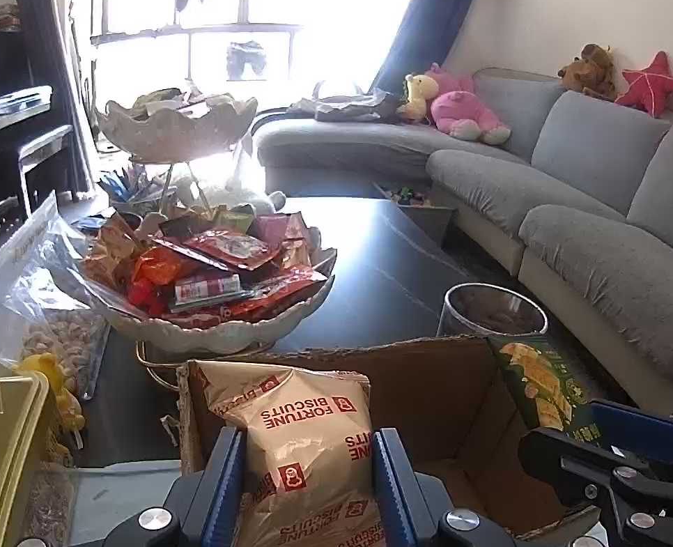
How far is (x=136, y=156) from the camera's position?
0.424 metres

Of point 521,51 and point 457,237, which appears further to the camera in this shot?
point 521,51

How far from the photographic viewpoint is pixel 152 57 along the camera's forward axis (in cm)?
339.9

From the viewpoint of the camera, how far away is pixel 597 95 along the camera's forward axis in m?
1.662

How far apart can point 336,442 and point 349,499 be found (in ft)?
0.054

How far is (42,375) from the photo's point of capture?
27.0 centimetres

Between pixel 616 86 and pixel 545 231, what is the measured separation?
4.113 feet

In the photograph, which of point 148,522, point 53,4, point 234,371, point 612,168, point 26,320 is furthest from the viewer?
point 53,4

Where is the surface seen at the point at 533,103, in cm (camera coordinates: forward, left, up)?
(197.9, -104.0, 92.4)

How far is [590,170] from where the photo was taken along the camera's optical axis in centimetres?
157.3

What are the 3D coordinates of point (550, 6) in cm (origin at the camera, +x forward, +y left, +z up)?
(193.1, -125.8, 160.5)

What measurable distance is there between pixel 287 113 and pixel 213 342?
1.923 m

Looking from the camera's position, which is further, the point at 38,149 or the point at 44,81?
the point at 44,81

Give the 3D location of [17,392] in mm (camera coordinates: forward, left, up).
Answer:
(235, 227, -78)

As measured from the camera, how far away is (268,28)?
353.3cm

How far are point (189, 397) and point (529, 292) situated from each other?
131.8 cm

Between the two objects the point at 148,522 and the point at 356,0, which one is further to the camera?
the point at 356,0

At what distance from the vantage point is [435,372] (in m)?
0.288

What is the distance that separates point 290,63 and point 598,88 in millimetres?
2911

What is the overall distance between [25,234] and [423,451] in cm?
45.0

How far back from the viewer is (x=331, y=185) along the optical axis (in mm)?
1846

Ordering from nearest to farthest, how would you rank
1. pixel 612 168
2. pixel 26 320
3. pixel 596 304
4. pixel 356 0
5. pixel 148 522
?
pixel 148 522, pixel 26 320, pixel 596 304, pixel 612 168, pixel 356 0

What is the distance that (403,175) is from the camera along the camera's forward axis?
1.844 m
